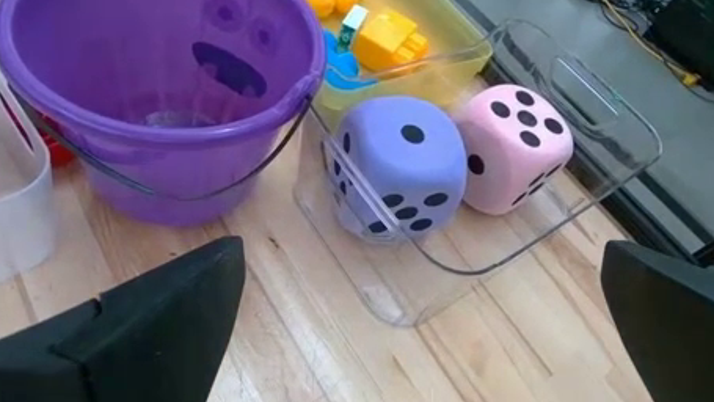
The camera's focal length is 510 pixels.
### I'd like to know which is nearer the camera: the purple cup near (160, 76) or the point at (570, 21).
the purple cup near (160, 76)

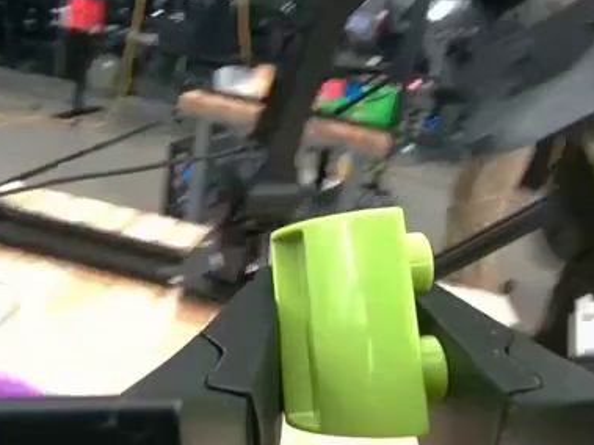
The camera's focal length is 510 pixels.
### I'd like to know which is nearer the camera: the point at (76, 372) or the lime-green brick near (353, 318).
the lime-green brick near (353, 318)

